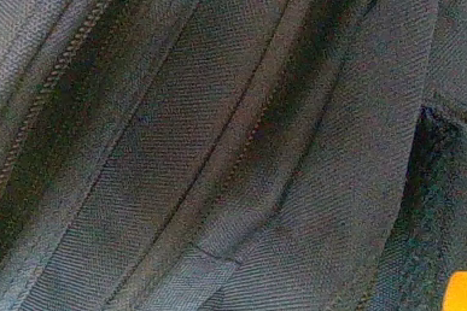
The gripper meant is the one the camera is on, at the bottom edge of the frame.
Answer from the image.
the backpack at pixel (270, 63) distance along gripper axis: 4.3 cm.
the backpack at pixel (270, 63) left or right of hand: Right.
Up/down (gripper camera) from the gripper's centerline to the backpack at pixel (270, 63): Up.
